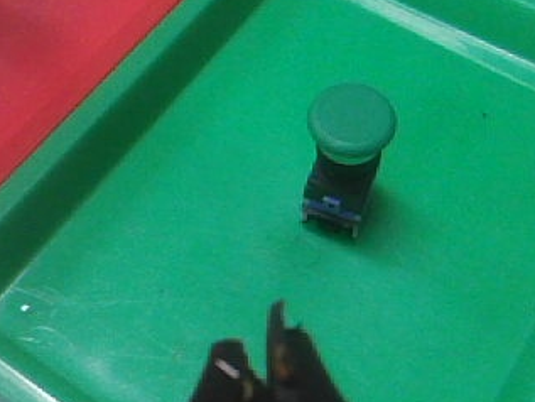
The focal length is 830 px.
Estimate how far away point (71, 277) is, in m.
0.393
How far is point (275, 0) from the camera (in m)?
0.489
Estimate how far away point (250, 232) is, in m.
0.407
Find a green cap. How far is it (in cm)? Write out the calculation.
Position in the image: (351, 119)
Endpoints: (321, 93), (380, 151)
Size in pixels = sqrt((380 - 321)^2 + (151 - 93)^2) = 83 px
Actual size: about 3.6 cm
Distance from the camera = focal length * actual size / size in pixels = 830 * 3.6 / 83 = 36.0 cm
